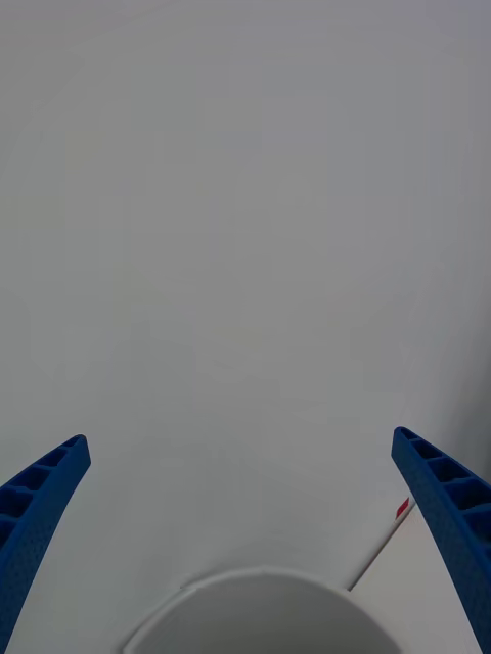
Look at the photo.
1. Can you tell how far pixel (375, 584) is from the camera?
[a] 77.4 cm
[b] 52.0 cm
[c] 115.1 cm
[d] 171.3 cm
[b] 52.0 cm
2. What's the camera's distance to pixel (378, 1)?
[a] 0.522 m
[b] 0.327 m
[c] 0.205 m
[b] 0.327 m
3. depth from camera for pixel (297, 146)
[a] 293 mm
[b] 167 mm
[a] 293 mm
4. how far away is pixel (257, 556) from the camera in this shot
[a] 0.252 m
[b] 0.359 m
[b] 0.359 m
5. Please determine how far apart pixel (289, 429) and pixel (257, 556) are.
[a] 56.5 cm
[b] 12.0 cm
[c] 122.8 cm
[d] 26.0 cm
[b] 12.0 cm
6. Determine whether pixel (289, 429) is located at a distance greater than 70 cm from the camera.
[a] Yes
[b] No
[b] No
